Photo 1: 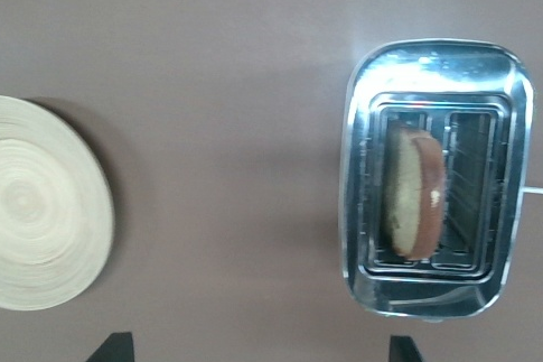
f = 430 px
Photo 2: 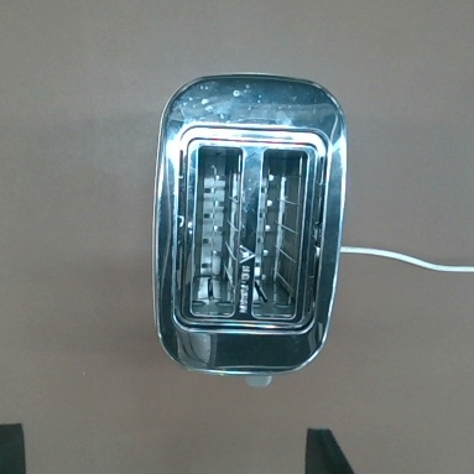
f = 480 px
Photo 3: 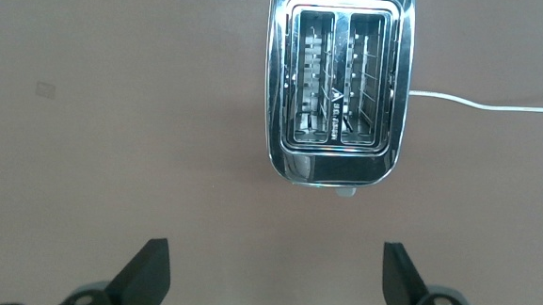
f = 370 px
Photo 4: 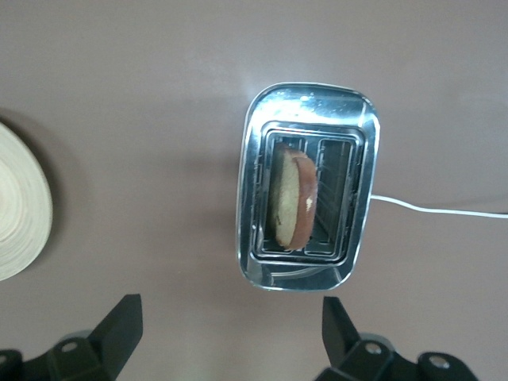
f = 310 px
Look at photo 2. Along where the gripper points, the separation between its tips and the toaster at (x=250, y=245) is 24.2cm.
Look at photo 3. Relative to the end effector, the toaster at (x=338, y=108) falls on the right.
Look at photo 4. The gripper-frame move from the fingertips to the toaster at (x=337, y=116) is 10.1cm to the right, 12.1cm up and 18.4cm forward.
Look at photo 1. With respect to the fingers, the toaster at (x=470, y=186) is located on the right.
